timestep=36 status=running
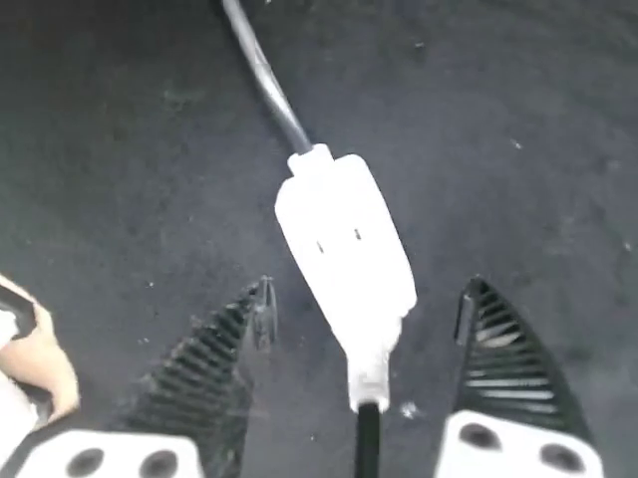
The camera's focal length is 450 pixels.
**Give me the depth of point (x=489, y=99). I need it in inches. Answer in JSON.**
{"answer_in": 5.1}

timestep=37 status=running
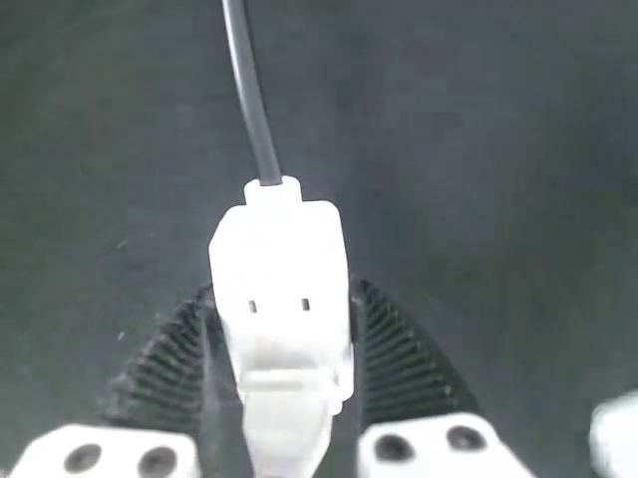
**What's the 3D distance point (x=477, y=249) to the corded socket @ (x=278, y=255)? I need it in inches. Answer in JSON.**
{"answer_in": 3.3}

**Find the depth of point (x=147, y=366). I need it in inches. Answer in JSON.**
{"answer_in": 3.7}

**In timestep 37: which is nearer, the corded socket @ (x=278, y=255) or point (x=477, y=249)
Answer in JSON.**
{"answer": "corded socket @ (x=278, y=255)"}

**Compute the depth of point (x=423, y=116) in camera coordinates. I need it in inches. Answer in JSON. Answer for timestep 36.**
{"answer_in": 5.2}

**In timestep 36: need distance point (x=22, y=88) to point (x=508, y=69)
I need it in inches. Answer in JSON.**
{"answer_in": 5.6}

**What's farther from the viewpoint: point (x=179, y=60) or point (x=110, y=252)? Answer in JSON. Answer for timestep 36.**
{"answer": "point (x=110, y=252)"}

